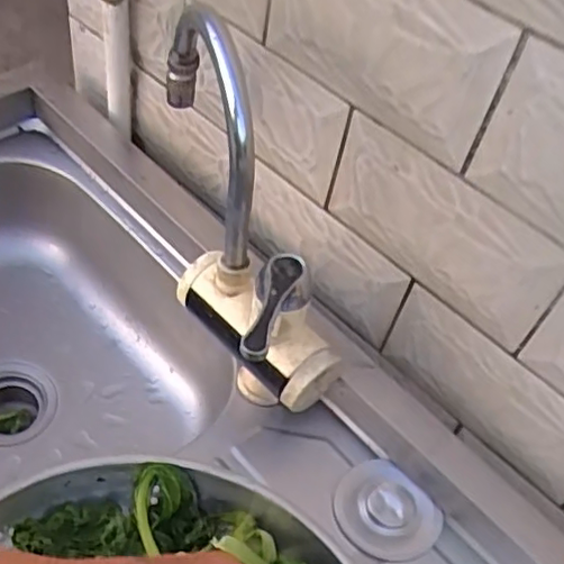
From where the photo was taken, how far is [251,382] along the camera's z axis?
58.8 centimetres

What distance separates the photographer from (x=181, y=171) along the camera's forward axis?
30.47 inches

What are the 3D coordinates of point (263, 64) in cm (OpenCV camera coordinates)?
(-2.1, -17.4, 61.4)

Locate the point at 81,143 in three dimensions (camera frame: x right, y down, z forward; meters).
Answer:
(-0.220, -0.147, 0.750)

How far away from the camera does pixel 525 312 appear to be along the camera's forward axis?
52.9 centimetres

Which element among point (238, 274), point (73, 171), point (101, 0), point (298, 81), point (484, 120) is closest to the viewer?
point (484, 120)

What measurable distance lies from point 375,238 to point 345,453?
18.3cm

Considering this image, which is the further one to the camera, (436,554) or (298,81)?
(298,81)

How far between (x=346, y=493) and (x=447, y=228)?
22.0 cm

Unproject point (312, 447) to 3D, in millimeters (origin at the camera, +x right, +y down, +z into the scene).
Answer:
(26, 144, 580)

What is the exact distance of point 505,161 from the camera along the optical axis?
491mm

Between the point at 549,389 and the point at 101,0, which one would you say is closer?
the point at 549,389

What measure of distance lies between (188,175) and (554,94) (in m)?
0.409

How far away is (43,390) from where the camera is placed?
74.0 cm

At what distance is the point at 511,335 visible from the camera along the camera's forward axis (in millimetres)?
544

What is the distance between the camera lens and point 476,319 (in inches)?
22.17

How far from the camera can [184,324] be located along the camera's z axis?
72.8cm

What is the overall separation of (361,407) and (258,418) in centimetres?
8.7

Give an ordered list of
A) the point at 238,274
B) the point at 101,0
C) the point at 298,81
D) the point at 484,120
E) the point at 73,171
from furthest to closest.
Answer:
the point at 73,171
the point at 101,0
the point at 298,81
the point at 238,274
the point at 484,120

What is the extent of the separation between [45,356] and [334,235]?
36.5 centimetres

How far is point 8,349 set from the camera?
0.759 m

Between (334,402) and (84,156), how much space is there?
15.44 inches

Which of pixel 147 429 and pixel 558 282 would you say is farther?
pixel 147 429
